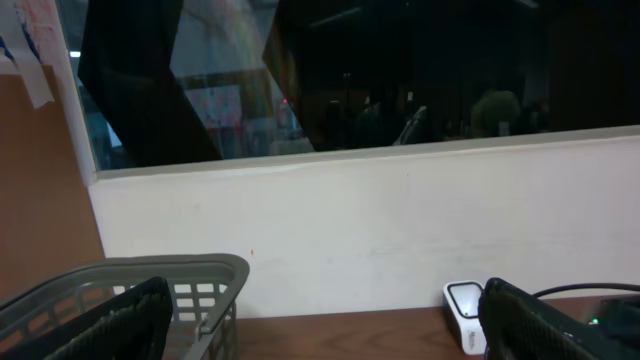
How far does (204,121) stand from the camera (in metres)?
0.712

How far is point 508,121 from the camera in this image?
692mm

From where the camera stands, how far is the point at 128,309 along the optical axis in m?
0.079

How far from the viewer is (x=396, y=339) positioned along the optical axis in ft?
2.148

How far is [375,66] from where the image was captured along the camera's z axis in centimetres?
67.6

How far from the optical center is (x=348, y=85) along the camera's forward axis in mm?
687

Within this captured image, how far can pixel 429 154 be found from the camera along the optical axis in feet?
2.228

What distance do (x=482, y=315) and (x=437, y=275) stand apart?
0.696m

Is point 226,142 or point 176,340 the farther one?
point 226,142

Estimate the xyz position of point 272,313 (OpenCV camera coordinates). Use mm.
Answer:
(-117, 314, 764)

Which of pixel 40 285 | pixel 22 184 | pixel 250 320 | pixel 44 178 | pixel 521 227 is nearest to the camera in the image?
pixel 40 285

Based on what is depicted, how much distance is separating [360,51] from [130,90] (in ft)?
1.649

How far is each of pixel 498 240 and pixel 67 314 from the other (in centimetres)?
79.3

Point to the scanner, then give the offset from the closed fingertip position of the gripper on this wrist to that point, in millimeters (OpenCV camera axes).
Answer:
(465, 315), offset (271, 221, 513)

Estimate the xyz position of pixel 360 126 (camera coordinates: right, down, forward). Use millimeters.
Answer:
(83, -117, 705)

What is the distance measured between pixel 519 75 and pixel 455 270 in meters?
0.440

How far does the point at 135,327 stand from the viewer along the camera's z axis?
82mm

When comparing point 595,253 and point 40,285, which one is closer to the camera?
point 40,285
